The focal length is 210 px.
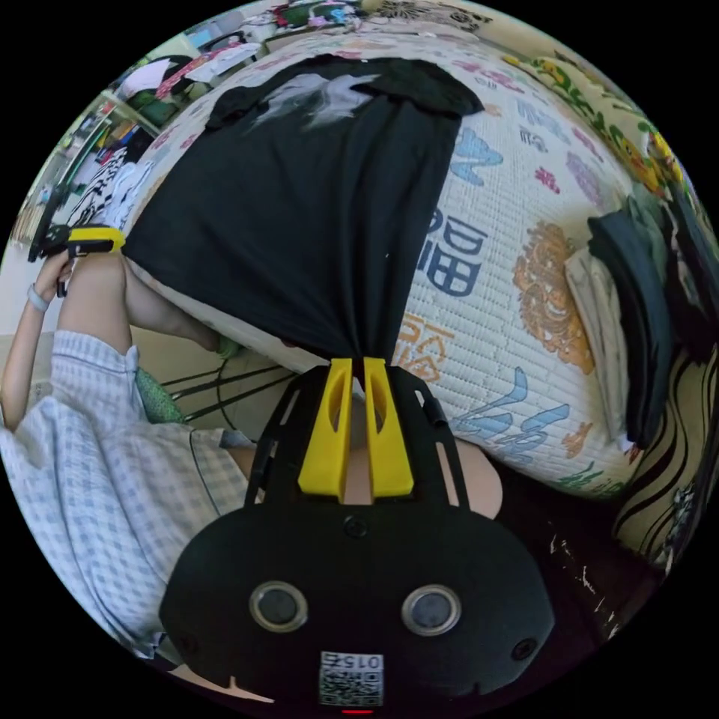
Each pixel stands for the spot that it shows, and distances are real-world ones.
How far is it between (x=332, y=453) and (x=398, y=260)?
0.192 m

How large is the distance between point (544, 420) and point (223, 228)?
18.10 inches

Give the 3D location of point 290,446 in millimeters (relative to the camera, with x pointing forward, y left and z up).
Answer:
(70, 25, -29)

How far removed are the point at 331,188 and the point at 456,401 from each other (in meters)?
0.270

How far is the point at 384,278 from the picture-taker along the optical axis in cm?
19.6

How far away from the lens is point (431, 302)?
19.6 cm

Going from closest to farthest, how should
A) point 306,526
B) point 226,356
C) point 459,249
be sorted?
point 306,526
point 459,249
point 226,356

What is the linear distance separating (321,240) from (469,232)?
0.529 ft

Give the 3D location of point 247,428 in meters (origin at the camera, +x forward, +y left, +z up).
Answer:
(0.818, 0.496, -0.268)

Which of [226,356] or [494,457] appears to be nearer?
[494,457]

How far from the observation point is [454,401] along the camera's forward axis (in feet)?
0.681

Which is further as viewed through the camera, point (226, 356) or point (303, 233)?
point (226, 356)

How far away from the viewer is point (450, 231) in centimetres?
18.7

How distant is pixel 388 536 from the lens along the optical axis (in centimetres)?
4.2

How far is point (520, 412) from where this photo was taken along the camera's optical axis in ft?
0.646

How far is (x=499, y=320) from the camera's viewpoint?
0.623 ft

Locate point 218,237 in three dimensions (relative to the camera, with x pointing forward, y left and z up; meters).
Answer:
(0.192, 0.173, 0.157)

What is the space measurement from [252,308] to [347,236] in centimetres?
12.6

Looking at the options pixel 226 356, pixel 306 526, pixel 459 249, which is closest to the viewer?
pixel 306 526

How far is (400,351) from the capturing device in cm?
20.5

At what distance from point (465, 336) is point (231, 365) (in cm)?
91.2

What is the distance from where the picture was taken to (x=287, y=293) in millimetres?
199

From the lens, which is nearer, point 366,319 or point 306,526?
point 306,526
